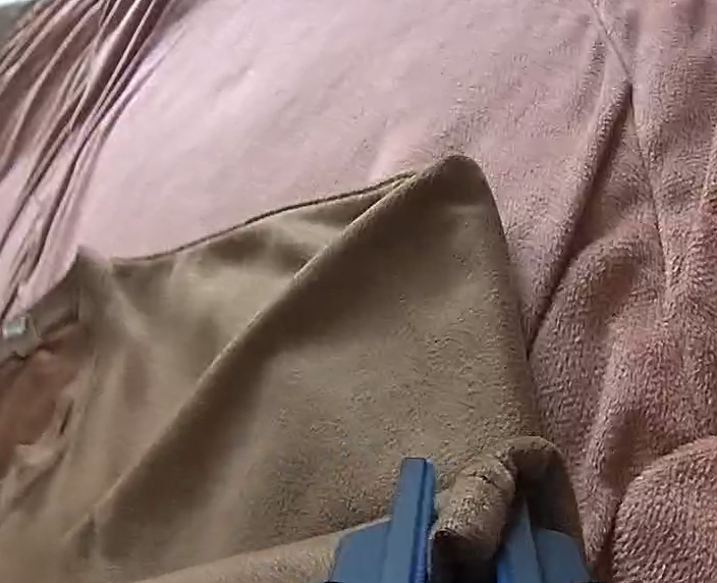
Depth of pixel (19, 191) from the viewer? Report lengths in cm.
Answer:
51.0 centimetres
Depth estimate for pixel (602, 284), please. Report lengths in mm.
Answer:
167 millimetres
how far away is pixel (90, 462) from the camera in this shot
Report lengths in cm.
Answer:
25.2 centimetres
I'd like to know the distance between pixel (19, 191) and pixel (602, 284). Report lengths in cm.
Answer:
51.0 centimetres
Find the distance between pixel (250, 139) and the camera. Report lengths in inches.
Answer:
12.2 inches
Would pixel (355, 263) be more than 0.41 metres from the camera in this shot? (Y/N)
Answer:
N
